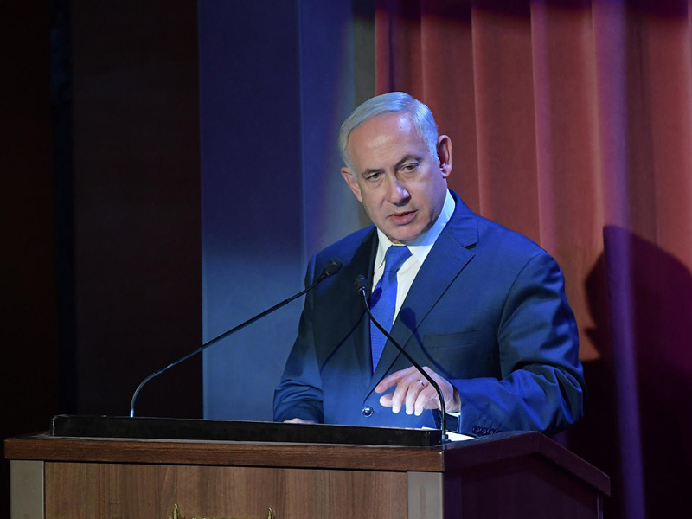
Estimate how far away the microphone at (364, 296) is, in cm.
796.3
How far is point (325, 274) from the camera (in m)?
8.243
